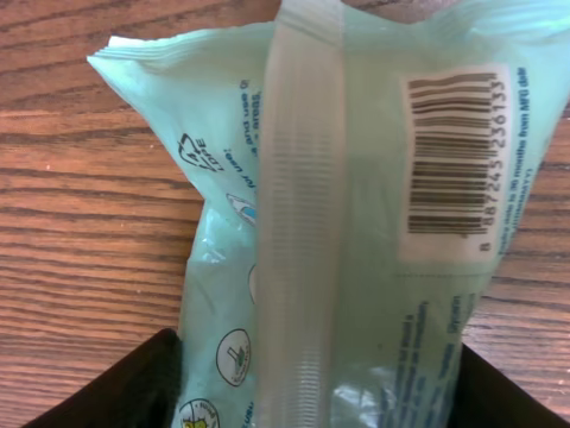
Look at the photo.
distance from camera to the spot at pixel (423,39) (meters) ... 0.071
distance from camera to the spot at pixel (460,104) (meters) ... 0.061
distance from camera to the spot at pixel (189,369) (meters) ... 0.088
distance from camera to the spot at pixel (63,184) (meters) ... 0.112
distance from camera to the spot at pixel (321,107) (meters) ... 0.063
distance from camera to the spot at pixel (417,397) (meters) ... 0.069
